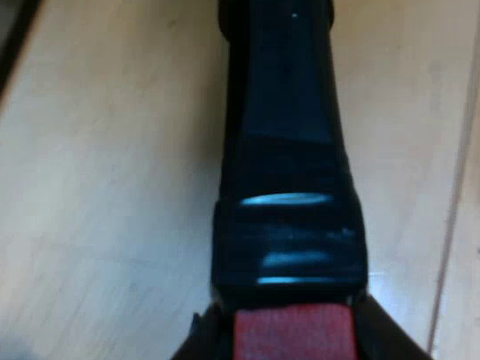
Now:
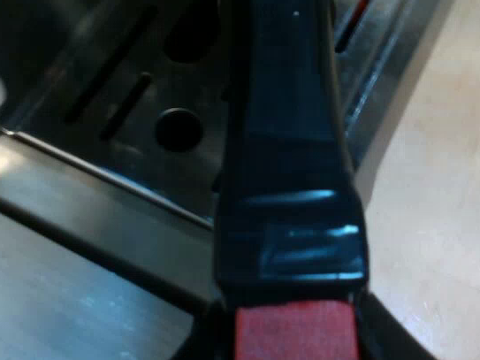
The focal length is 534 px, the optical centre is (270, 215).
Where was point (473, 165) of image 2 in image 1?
[76, 137]
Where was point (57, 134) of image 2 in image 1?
out of view
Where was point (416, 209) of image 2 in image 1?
[23, 188]
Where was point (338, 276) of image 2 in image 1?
moved
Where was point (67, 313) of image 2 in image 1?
out of view
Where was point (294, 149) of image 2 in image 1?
moved
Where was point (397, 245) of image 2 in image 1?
[4, 226]
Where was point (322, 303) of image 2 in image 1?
moved
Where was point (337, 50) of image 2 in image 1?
out of view
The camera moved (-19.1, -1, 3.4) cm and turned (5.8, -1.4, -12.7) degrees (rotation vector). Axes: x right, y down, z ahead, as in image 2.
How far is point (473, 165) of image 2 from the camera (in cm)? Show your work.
Match in image 1: (76, 137)
Lens distortion: small
Without the rotation = (76, 137) rotated by (-5.8, 1.4, 12.7) degrees = (108, 153)
Parallax in x = 108 - 473 = -365 px
Pixels from centre = 108 - 270 = -162 px
Depth = (focal length × move right - pixels from centre × move ahead) / parallax = (534 × (-19.1) - (-162) × 3.4) / (-365) = (-10199.4 - (-550.8)) / (-365) = -9648.6 / (-365) = 26.4 cm
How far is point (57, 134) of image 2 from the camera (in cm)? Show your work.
Match in image 1: out of view, so can't triangulate
Depth ≈ 20.6 cm
